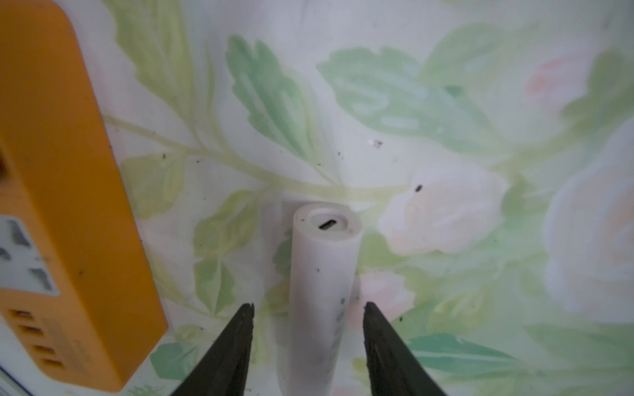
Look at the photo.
Robot, how far up or down in your own frame do you need to shift to line up with the orange power strip? Give it in m. Count up as positive.
=> +0.006
The orange power strip is on the left or the right of the end effector?
=> left
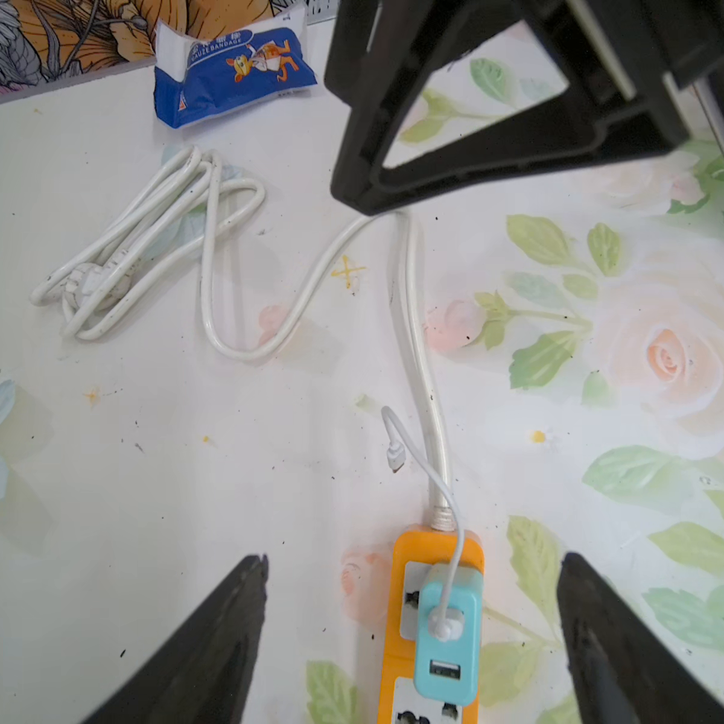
Robot, how far up or down in your own frame do you need to shift to line up with the teal adapter? Give it in m. Positive means up.
=> -0.097
The teal adapter is on the left or the right of the end effector?
=> right
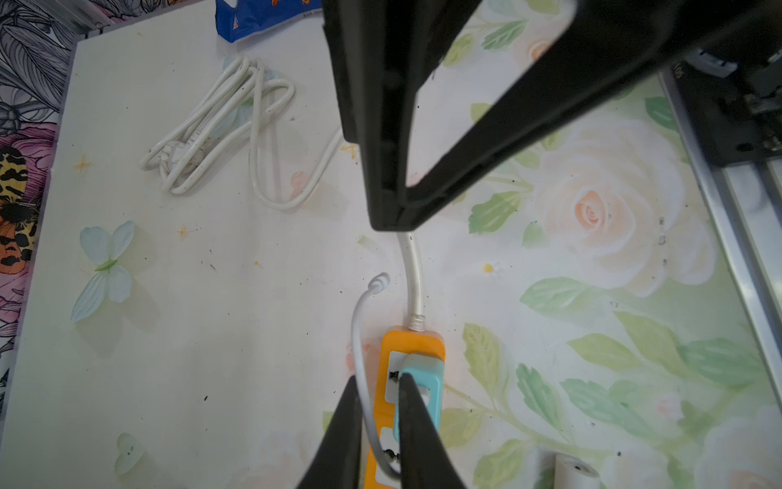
Robot, how far up or down in your own frame do you need to shift to line up with the blue packet? Give it in m. Count up as positive.
=> +0.158
The blue packet is on the left or the right of the end effector?
=> left
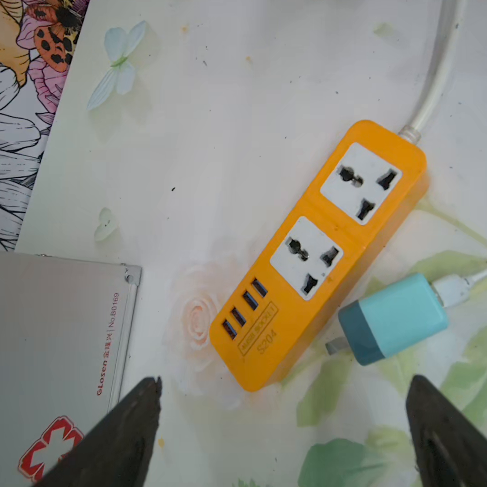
Robot, how far up or down in your own frame do you need to shift to line up with the power strip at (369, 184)? Give it in m. Count up as positive.
=> +0.029
The power strip is on the left or the right of the end effector?
=> right
